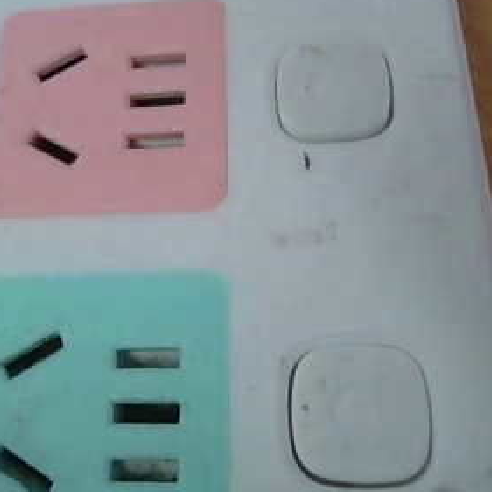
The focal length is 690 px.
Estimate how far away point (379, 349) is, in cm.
7.7
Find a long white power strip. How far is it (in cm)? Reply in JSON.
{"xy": [198, 386], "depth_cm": 7.9}
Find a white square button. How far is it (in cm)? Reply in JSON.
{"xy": [331, 84], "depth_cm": 9.1}
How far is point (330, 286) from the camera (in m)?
0.08
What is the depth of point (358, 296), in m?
0.08
